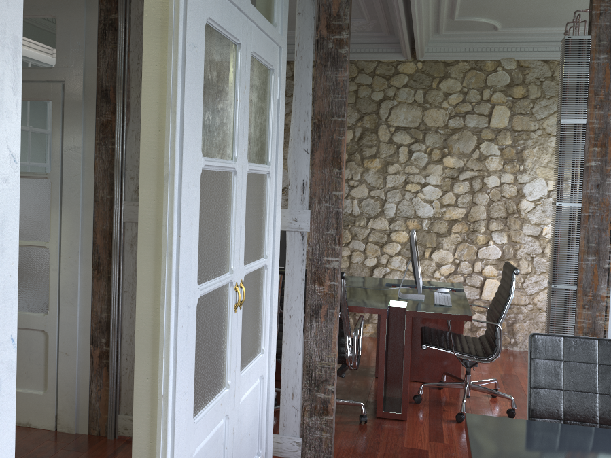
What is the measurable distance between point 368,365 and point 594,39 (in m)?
3.24

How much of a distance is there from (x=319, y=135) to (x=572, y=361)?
1.63 metres

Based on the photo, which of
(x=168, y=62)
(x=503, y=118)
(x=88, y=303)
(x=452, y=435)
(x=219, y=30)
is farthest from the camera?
(x=503, y=118)

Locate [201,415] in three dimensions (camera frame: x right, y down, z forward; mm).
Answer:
(-360, 645, 2108)

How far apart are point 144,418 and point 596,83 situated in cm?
246

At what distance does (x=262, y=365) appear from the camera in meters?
2.84

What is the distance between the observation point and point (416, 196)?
5.95m

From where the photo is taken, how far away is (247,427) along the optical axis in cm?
269

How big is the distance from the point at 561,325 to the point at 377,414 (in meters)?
1.54

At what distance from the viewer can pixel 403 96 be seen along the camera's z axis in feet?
19.4

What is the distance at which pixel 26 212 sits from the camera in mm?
3599

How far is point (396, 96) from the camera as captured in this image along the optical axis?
233 inches

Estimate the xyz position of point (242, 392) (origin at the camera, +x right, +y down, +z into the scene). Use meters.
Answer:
(-0.26, 0.69, 2.56)

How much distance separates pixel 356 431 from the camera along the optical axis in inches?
150

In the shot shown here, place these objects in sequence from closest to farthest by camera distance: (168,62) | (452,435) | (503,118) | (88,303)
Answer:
(168,62) < (88,303) < (452,435) < (503,118)

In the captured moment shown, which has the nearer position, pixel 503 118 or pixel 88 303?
pixel 88 303

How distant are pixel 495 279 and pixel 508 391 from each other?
55.9 inches

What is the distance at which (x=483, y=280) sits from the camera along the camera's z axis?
588 centimetres

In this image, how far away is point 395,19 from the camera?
4.56m

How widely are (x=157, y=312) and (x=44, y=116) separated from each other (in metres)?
2.24

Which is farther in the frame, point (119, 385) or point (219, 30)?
point (119, 385)

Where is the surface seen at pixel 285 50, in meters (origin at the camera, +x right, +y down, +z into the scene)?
(-0.10, -0.87, 2.89)

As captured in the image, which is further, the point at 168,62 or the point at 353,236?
the point at 353,236
